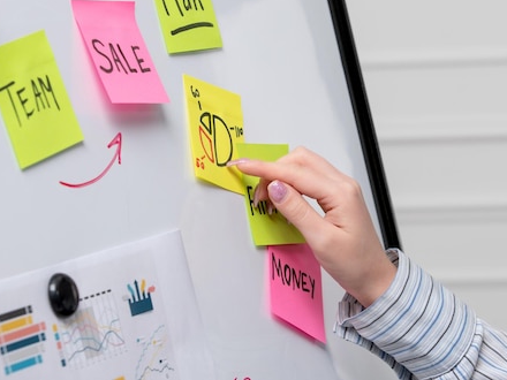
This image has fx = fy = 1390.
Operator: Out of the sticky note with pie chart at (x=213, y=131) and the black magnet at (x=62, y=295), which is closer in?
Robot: the black magnet
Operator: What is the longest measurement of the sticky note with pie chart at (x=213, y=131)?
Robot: 7.5 cm
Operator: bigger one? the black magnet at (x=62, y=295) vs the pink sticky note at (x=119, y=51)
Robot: the pink sticky note
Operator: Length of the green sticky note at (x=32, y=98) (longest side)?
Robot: 7.3 cm
